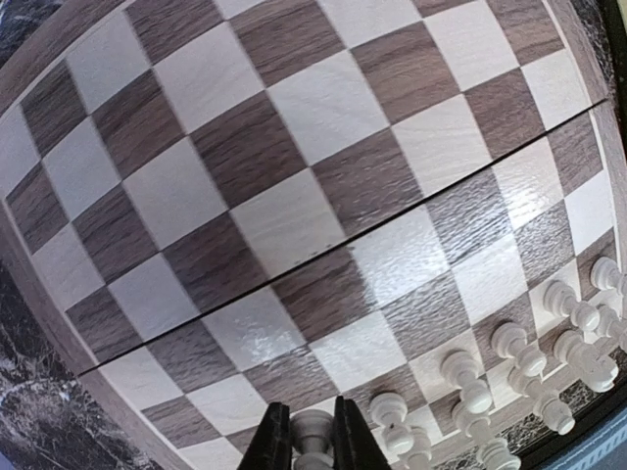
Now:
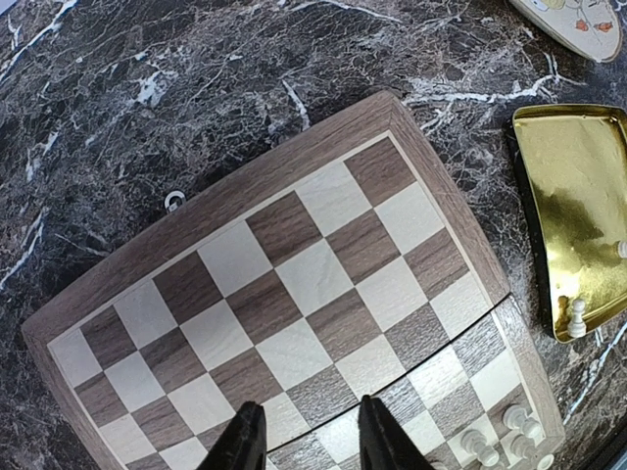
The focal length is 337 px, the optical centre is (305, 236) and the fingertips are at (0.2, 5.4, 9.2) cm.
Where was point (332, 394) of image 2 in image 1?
[384, 179]
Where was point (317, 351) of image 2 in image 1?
[366, 102]
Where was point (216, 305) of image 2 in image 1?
[211, 30]
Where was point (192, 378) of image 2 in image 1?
[162, 148]
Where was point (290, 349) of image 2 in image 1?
[323, 96]
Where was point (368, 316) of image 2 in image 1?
[442, 64]
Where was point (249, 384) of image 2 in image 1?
[251, 153]
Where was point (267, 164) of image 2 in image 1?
out of view
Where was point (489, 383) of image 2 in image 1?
[583, 213]
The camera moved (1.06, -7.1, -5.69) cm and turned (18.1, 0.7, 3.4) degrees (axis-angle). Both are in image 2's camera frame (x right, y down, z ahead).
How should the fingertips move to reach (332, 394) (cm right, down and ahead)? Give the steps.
Match in image 1: (384, 179)
Lens distortion: too large to triangulate
Depth: about 16.8 cm
Right of the camera: about 1.5 cm
Down from the camera: about 8.5 cm
Offset = (right, down, depth) - fingertips = (1.5, 8.5, 16.8) - (0.2, 5.4, 9.2) = (1.3, 3.1, 7.6) cm
Would closing now pinch that exact spot? no
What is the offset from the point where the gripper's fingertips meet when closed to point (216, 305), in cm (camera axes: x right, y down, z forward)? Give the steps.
Match in image 1: (211, 30)
Lens distortion: too large to triangulate
Depth: about 17.1 cm
Right of the camera: about -4.7 cm
Down from the camera: about 3.6 cm
Offset = (right, down, depth) - fingertips = (-4.7, 3.6, 17.1) - (0.2, 5.4, 9.2) = (-4.9, -1.8, 7.9) cm
Would closing now pinch that exact spot? no
